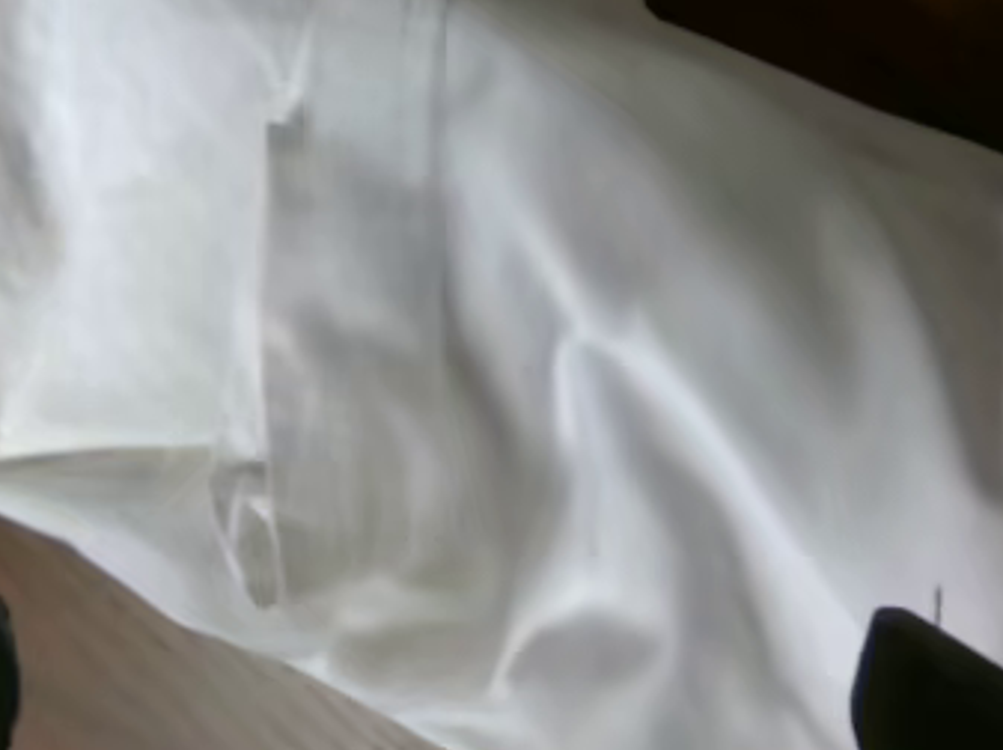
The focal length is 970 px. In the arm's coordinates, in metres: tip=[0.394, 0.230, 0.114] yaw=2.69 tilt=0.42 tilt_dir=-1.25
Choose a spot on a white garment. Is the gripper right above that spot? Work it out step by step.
White garment: at (528, 358)
Going straight down, the gripper lands at: (579, 462)
Error right in the picture ≈ -0.009 m
Error up in the picture ≈ 0.019 m
Picture right, in the arm's axes = (cos(yaw), sin(yaw)) = (cos(2.69), sin(2.69)) = (-0.900, 0.436)
Picture up, in the arm's axes = (-sin(yaw), cos(yaw)) = (-0.436, -0.900)
Move = error right × picture right + error up × picture up = -0.009 × (-0.900, 0.436) + 0.019 × (-0.436, -0.900) = (0.000, -0.021) m
Goal = tip + move = (0.394, 0.230) + (0.000, -0.021) = (0.394, 0.209) m
Distance to move = √(0.000² + (-0.021)²) = 0.021 m
Lined up (within 0.02 m)? 0.021 ≥ 0.02, so no
